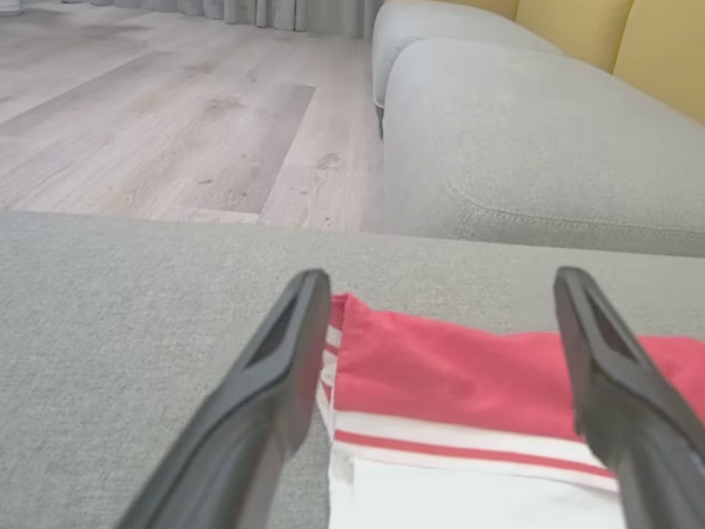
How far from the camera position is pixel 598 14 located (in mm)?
1597

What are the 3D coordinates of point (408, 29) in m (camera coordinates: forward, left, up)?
(1.743, -0.171, 0.727)

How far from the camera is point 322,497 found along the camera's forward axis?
20.5 cm

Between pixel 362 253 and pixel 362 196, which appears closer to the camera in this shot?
pixel 362 253

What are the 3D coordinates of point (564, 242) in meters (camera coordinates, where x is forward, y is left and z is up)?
(0.565, -0.216, 0.022)

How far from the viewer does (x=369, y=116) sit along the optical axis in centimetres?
202.3

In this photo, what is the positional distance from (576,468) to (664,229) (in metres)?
0.462

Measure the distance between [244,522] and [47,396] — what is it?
8.10 inches

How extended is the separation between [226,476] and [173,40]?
3069mm

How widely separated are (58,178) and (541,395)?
4.417 ft

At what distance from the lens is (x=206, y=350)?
10.71 inches

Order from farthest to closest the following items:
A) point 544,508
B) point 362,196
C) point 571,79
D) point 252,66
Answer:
1. point 252,66
2. point 362,196
3. point 571,79
4. point 544,508

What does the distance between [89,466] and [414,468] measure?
0.113 metres

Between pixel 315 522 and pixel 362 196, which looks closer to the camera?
pixel 315 522

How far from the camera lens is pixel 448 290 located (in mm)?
335

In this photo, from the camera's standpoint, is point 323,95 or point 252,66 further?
point 252,66

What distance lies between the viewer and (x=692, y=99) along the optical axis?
1097 mm

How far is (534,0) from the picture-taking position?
2.285 meters

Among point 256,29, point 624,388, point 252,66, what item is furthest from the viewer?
point 256,29

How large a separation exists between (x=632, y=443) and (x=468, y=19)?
2.149 meters

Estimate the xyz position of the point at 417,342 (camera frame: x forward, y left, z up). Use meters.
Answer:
(0.222, -0.025, -0.030)

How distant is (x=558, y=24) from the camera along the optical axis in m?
1.947

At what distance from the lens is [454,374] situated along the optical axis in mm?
215
